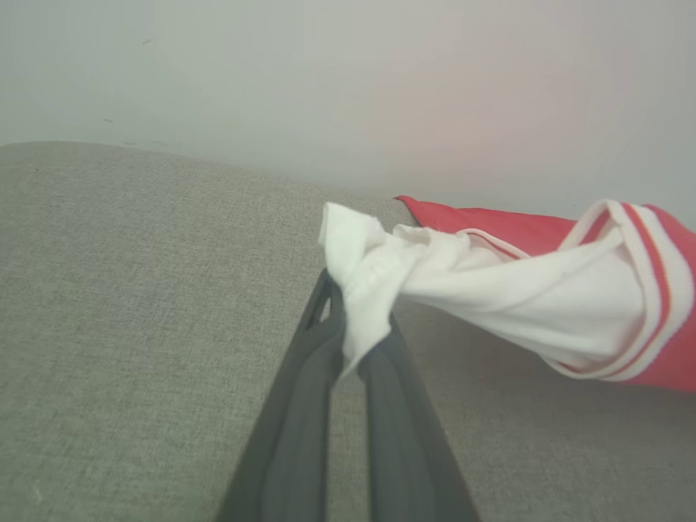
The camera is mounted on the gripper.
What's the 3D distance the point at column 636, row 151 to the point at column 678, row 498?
roughly 42.8 cm
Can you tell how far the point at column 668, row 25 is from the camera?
roughly 34.6 cm
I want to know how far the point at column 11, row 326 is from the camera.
roughly 18.2 cm
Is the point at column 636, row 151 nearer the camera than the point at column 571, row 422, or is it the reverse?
the point at column 571, row 422
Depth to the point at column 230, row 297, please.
roughly 22.0 cm
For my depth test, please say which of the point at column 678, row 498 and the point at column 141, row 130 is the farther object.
the point at column 141, row 130
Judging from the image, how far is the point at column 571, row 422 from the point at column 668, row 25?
roughly 43.3 cm
